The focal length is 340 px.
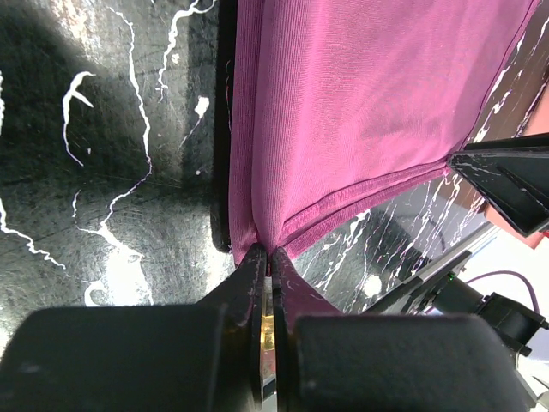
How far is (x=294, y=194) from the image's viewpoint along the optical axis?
0.165 metres

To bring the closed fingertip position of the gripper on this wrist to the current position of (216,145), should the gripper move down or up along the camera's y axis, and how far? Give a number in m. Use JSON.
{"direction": "up", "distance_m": 0.044}

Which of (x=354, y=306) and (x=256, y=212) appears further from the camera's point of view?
(x=354, y=306)

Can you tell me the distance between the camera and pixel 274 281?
3.92 inches

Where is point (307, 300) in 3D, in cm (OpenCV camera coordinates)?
(0.8, 2.3, 8.5)

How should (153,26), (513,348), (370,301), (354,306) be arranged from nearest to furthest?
(153,26), (354,306), (370,301), (513,348)

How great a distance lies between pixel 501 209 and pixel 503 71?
0.378 feet

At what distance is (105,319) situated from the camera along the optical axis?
0.034 m

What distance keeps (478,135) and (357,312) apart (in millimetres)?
217

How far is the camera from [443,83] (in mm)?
212

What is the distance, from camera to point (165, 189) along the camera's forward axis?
12.5 centimetres

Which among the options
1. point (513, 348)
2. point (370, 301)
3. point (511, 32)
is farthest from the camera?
point (513, 348)

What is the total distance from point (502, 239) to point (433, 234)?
47.0cm

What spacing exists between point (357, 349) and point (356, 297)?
0.326 metres

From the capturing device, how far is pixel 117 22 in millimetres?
87

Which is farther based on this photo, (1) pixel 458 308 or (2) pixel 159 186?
(1) pixel 458 308

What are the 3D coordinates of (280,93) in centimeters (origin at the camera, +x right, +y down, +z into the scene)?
(0.2, -4.0, 11.7)

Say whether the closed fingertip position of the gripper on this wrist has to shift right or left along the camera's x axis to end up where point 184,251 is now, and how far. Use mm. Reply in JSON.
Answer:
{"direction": "left", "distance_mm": 39}

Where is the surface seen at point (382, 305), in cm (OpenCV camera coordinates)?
(13.9, 12.5, 43.6)

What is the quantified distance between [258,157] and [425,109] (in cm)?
14.0

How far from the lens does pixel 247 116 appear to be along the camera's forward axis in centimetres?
12.3

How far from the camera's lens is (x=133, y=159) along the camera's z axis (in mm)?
110

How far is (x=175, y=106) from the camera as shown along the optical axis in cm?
11.0

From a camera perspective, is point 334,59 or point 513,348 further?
point 513,348

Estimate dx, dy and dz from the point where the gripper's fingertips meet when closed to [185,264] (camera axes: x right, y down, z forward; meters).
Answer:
(-0.039, 0.006, 0.004)

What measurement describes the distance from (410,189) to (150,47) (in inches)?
9.23

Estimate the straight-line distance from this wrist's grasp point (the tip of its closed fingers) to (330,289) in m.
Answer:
0.151
